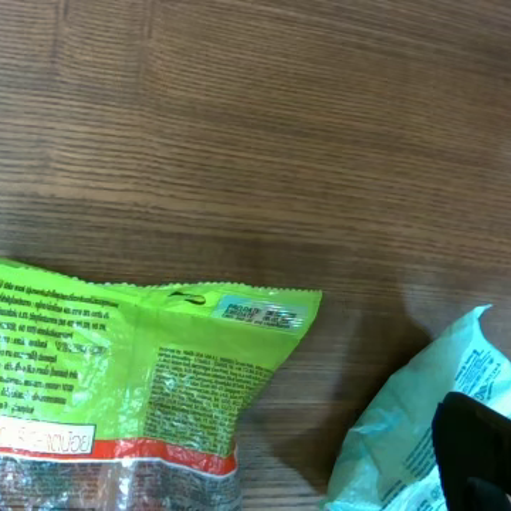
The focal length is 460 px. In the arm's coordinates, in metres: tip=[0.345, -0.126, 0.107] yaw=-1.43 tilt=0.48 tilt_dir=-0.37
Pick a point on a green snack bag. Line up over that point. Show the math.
Green snack bag: at (118, 369)
Going straight down, the gripper lands at: (148, 332)
Error right in the picture ≈ -0.012 m
Error up in the picture ≈ -0.013 m
Picture right, in the arm's axes = (cos(yaw), sin(yaw)) = (cos(-1.43), sin(-1.43)) = (0.140, -0.990)
Picture up, in the arm's axes = (-sin(yaw), cos(yaw)) = (0.990, 0.140)
Move = error right × picture right + error up × picture up = -0.012 × (0.140, -0.990) + (-0.013) × (0.990, 0.140) = (-0.015, 0.010) m
Goal = tip + move = (0.345, -0.126) + (-0.015, 0.010) = (0.330, -0.116) m
Length of the move = √((-0.015)² + 0.010²) = 0.018 m
Lined up before the move (within 0.02 m)? 0.018 < 0.02, so yes
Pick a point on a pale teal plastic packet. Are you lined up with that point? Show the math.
Pale teal plastic packet: at (386, 473)
Going straight down, the gripper lands at: (148, 332)
Error right in the picture ≈ 0.111 m
Error up in the picture ≈ -0.071 m
Picture right, in the arm's axes = (cos(yaw), sin(yaw)) = (cos(-1.43), sin(-1.43)) = (0.140, -0.990)
Picture up, in the arm's axes = (-sin(yaw), cos(yaw)) = (0.990, 0.140)
Move = error right × picture right + error up × picture up = 0.111 × (0.140, -0.990) + (-0.071) × (0.990, 0.140) = (-0.055, -0.120) m
Goal = tip + move = (0.345, -0.126) + (-0.055, -0.120) = (0.290, -0.246) m
Length of the move = √((-0.055)² + (-0.120)²) = 0.132 m
Lined up (within 0.02 m)? 0.132 ≥ 0.02, so no
